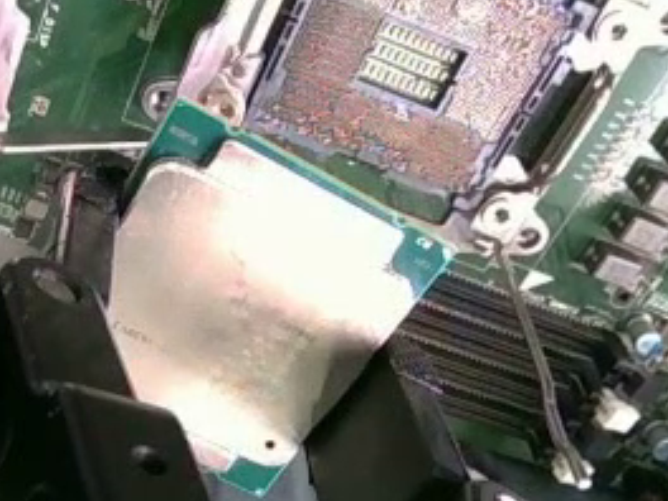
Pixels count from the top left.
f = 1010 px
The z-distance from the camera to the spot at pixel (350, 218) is 14.2 cm.
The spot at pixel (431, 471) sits 12.9 cm from the camera.
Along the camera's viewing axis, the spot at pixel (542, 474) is 29.1 cm out.
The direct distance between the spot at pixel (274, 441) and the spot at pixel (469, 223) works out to 10.9 cm.
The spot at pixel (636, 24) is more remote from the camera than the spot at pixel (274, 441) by 7.3 cm.
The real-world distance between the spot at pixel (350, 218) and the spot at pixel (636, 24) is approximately 11.3 cm.
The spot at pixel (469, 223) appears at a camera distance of 24.8 cm.
